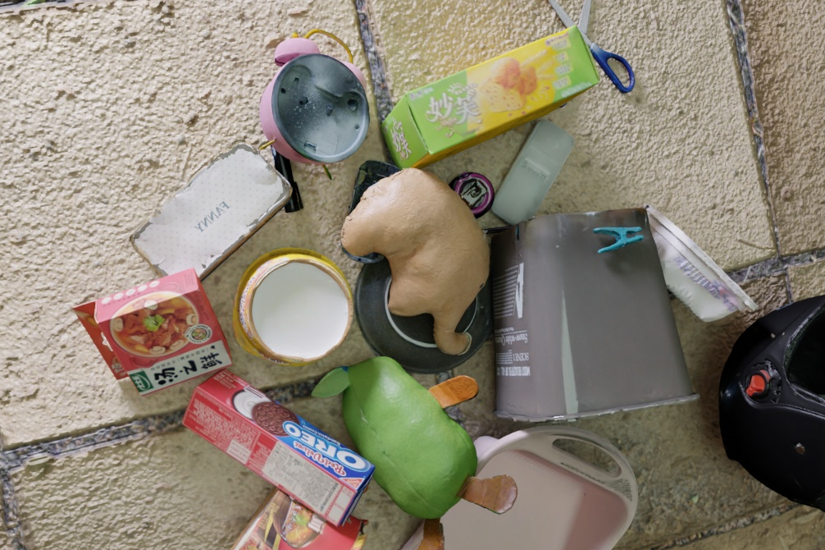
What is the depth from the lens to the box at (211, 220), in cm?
81.5
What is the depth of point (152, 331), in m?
0.764
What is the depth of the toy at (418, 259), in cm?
84.7
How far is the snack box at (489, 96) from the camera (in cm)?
84.3
